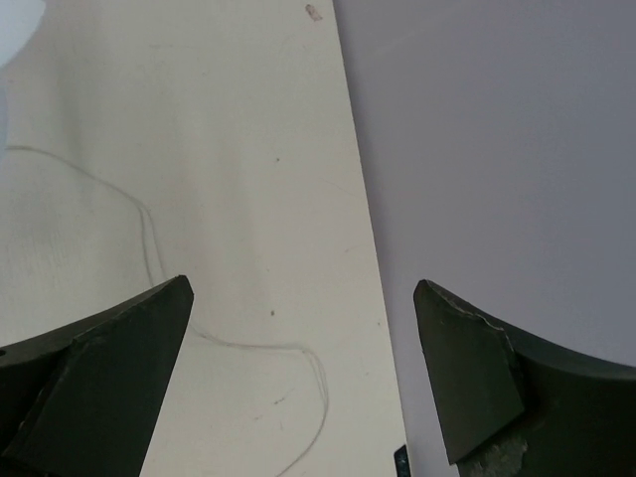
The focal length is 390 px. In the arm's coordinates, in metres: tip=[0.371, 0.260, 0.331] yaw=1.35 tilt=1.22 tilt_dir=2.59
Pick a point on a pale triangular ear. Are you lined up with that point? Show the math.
Pale triangular ear: pixel (21, 15)
Spot straight below the gripper: (100, 307)
Error right in the image ~ -0.099 m
Error up in the image ~ 0.266 m
Image right, in the arm's axes = (cos(yaw), sin(yaw)) = (cos(1.35), sin(1.35)) = (0.219, 0.976)
Image up, in the arm's axes = (-sin(yaw), cos(yaw)) = (-0.976, 0.219)
Move = error right * image right + error up * image up = -0.099 * (0.219, 0.976) + 0.266 * (-0.976, 0.219) = (-0.281, -0.038) m
New position = tip + move = (0.371, 0.260) + (-0.281, -0.038) = (0.090, 0.222) m
Length of the move = sqrt((-0.281)**2 + (-0.038)**2) = 0.284 m
Lined up (within 0.02 m)? 0.284 >= 0.02, so no
